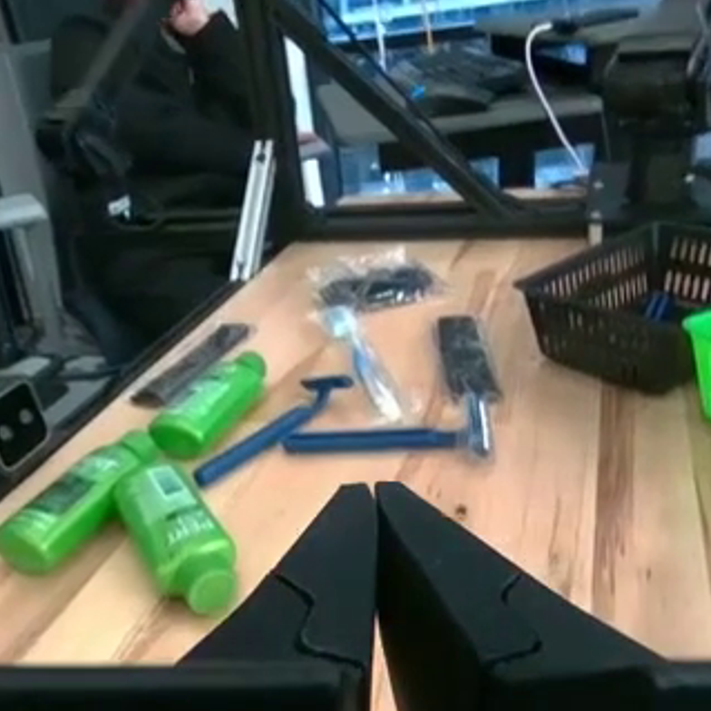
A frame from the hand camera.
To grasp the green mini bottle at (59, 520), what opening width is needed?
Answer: ~0.033 m
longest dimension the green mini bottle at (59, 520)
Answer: ~0.097 m
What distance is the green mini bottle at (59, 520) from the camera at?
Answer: ~0.345 m
